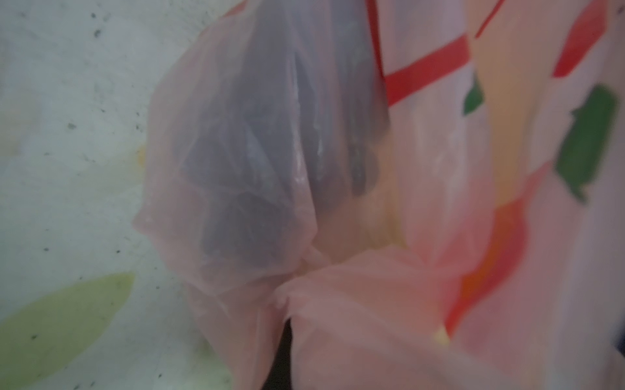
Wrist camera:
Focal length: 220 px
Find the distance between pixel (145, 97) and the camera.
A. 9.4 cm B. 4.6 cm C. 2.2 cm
A.

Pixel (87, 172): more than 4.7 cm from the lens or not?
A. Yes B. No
A.

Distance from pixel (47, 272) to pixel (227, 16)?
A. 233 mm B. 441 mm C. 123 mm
C.

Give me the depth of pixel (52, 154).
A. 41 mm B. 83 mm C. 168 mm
B.

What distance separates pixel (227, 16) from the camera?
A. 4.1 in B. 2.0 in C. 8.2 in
A.

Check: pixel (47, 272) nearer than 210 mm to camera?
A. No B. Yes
B.

